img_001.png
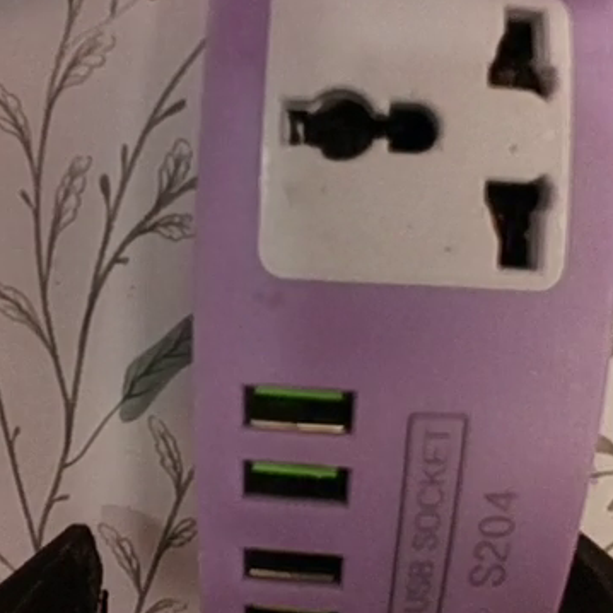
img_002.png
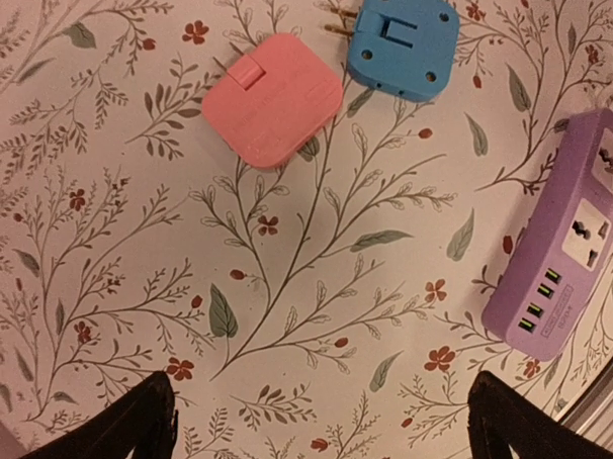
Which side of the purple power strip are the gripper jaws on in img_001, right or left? left
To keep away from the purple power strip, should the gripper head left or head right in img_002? left
